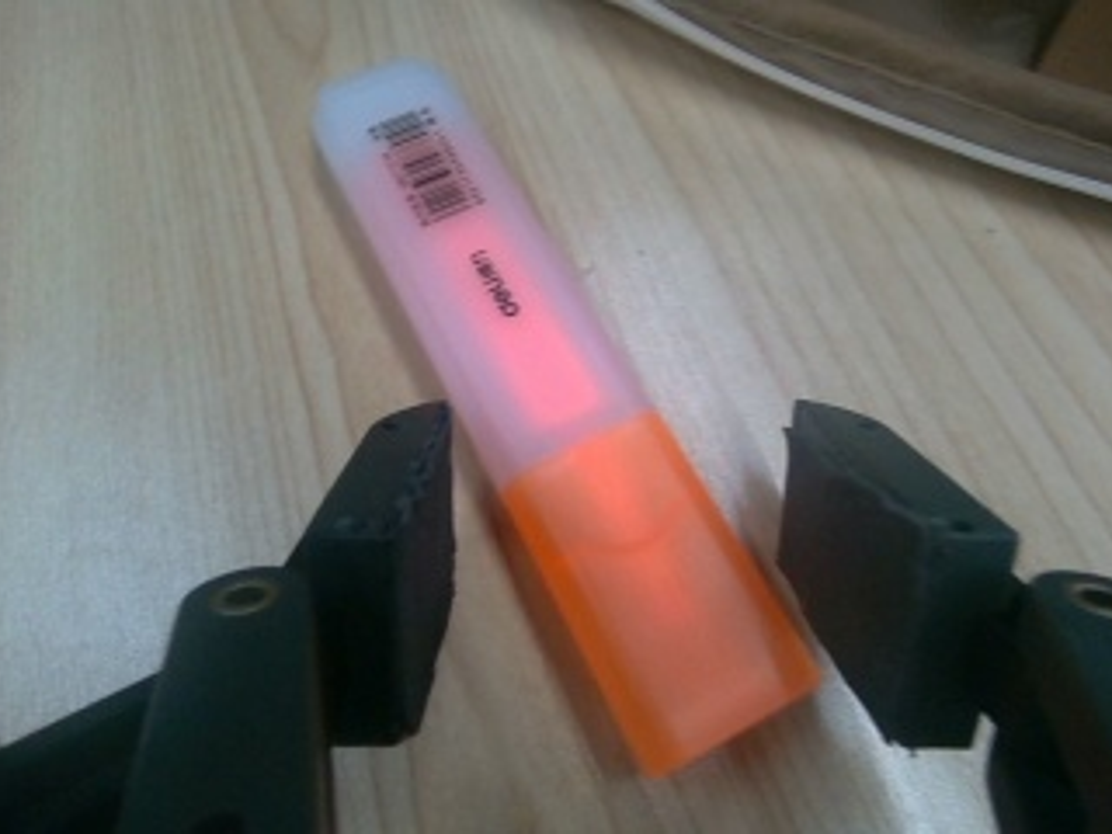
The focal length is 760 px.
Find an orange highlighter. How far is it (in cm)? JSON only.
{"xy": [550, 380], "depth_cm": 10.7}
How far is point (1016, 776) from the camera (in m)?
0.065
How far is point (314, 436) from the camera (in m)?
0.117
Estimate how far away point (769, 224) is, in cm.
13.3
